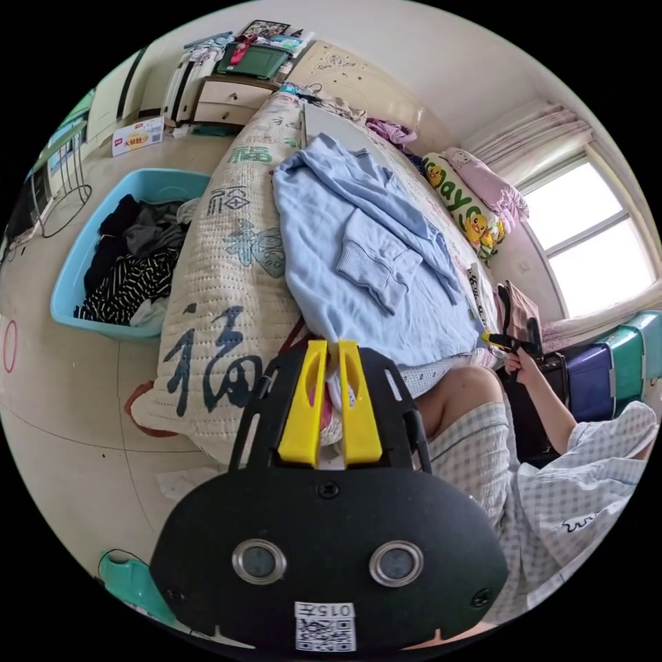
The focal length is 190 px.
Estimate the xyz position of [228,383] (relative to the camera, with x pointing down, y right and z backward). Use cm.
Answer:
(4.1, -9.1, -15.2)

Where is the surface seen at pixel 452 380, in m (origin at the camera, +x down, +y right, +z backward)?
(0.098, 0.269, -0.380)

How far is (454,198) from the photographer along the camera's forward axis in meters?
1.122

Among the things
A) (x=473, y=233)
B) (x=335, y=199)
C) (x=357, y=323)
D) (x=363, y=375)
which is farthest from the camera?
(x=473, y=233)

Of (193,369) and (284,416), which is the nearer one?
(284,416)

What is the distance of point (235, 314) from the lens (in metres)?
0.171

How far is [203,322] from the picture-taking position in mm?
161

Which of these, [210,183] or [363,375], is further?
[210,183]

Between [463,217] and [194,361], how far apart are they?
176.7 cm

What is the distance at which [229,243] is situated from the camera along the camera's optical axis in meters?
0.199

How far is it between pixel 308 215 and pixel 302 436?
0.290m

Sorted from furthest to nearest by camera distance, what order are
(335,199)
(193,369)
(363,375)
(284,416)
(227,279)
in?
(335,199), (227,279), (193,369), (363,375), (284,416)

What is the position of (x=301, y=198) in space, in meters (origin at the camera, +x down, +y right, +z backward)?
(-0.220, -0.051, -0.262)

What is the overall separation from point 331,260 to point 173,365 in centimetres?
22.1

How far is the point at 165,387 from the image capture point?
5.43 inches

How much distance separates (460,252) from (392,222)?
2.487 feet

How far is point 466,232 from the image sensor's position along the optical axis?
1.181 metres

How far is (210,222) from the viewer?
0.207 metres

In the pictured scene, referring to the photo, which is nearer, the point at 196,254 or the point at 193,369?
the point at 193,369

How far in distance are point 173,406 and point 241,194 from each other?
0.983 feet

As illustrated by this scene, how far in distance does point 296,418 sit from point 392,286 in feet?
0.861

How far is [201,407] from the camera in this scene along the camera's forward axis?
0.465ft

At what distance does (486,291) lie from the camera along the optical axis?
0.732 metres
